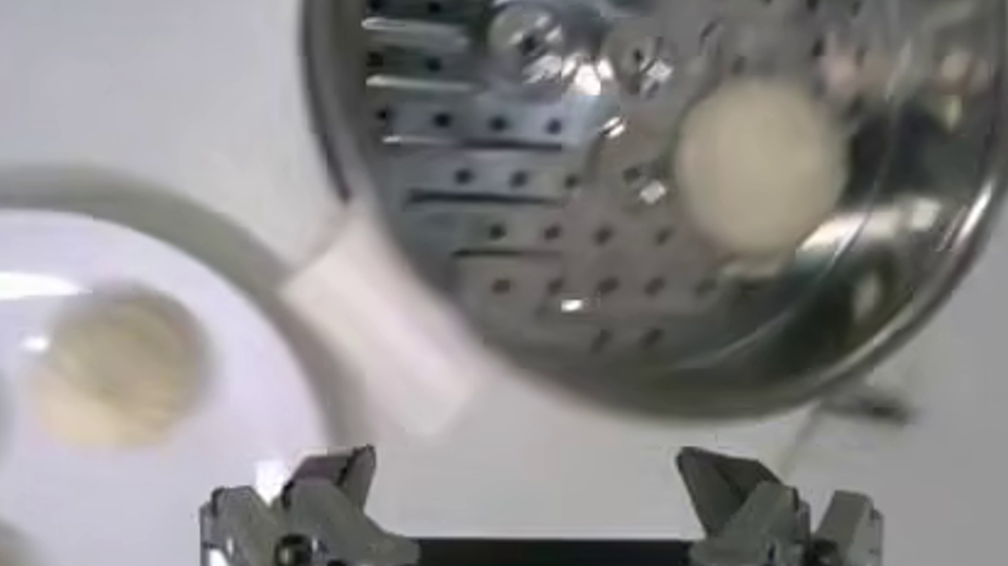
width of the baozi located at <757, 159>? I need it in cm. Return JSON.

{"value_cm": 7.3}

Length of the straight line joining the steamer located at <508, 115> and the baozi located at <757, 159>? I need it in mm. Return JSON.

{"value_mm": 109}

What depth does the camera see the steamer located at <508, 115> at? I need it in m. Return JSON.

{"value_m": 0.348}

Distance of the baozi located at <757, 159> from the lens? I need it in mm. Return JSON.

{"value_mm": 344}

